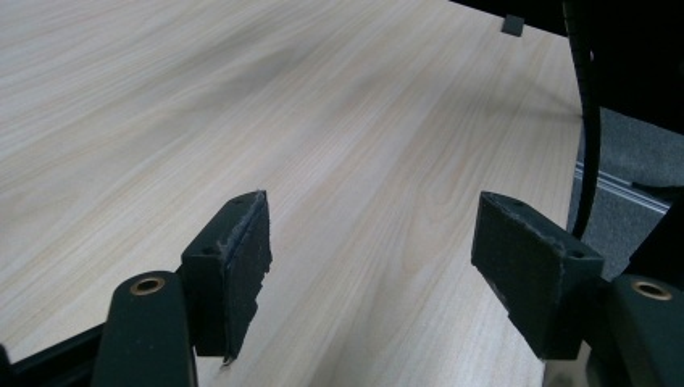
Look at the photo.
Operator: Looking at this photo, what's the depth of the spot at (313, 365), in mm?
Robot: about 143mm
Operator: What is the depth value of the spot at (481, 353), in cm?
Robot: about 15.3cm
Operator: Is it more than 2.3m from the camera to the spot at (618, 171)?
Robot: no
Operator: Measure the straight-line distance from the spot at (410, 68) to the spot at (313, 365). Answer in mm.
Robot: about 246mm
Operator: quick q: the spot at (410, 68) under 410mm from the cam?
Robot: yes
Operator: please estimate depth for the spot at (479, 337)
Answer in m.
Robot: about 0.157m
